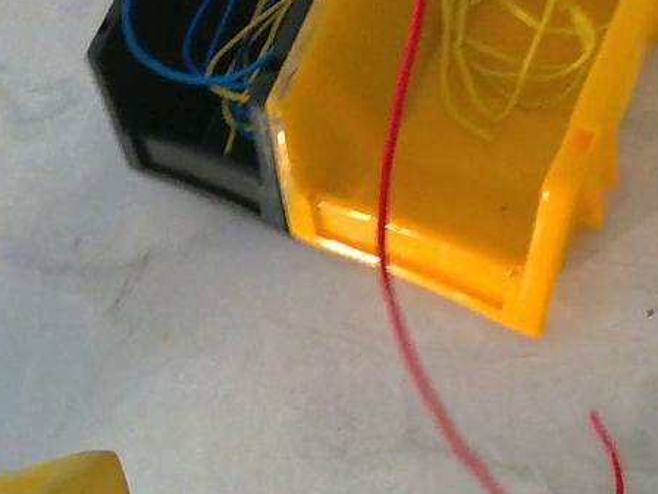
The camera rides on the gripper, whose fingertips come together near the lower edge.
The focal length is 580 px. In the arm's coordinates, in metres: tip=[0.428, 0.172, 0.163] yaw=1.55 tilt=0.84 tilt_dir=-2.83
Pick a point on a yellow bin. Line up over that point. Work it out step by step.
Yellow bin: at (488, 210)
Where the gripper would land: (541, 464)
Error right in the picture ≈ -0.013 m
Error up in the picture ≈ 0.106 m
Picture right, in the arm's axes = (cos(yaw), sin(yaw)) = (cos(1.55), sin(1.55)) = (0.021, 1.000)
Picture up, in the arm's axes = (-sin(yaw), cos(yaw)) = (-1.000, 0.021)
Move = error right × picture right + error up × picture up = -0.013 × (0.021, 1.000) + 0.106 × (-1.000, 0.021) = (-0.106, -0.011) m
Goal = tip + move = (0.428, 0.172) + (-0.106, -0.011) = (0.322, 0.161) m
Length of the move = √((-0.106)² + (-0.011)²) = 0.107 m
Lined up to begin with (within 0.02 m)? 0.107 ≥ 0.02, so no
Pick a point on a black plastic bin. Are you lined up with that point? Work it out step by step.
Black plastic bin: at (171, 130)
Where the gripper would land: (541, 464)
Error right in the picture ≈ -0.182 m
Error up in the picture ≈ 0.175 m
Picture right, in the arm's axes = (cos(yaw), sin(yaw)) = (cos(1.55), sin(1.55)) = (0.021, 1.000)
Picture up, in the arm's axes = (-sin(yaw), cos(yaw)) = (-1.000, 0.021)
Move = error right × picture right + error up × picture up = -0.182 × (0.021, 1.000) + 0.175 × (-1.000, 0.021) = (-0.179, -0.178) m
Goal = tip + move = (0.428, 0.172) + (-0.179, -0.178) = (0.249, -0.006) m
Length of the move = √((-0.179)² + (-0.178)²) = 0.252 m
Lined up (within 0.02 m)? 0.252 ≥ 0.02, so no
